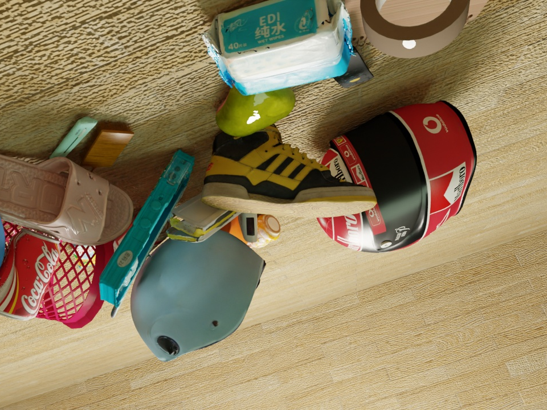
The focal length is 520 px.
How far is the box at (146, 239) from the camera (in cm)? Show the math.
Opposite edges: (186, 153), (104, 300)
Real span across the view ~ 25.1 cm
Span in pixels = sqrt((186 - 104)**2 + (300 - 153)**2) = 168 px
Depth = focal length * real span / span in pixels = 520 * 25.1 / 168 = 77.7 cm
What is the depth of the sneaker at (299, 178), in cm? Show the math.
Opposite edges: (204, 180), (376, 198)
Real span across the view ~ 24.3 cm
Span in pixels = sqrt((376 - 204)**2 + (198 - 180)**2) = 173 px
Depth = focal length * real span / span in pixels = 520 * 24.3 / 173 = 73.0 cm
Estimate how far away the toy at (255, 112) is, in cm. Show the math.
Opposite edges: (217, 110), (291, 112)
Real span across the view ~ 9.2 cm
Span in pixels = sqrt((291 - 217)**2 + (112 - 110)**2) = 74 px
Depth = focal length * real span / span in pixels = 520 * 9.2 / 74 = 64.6 cm
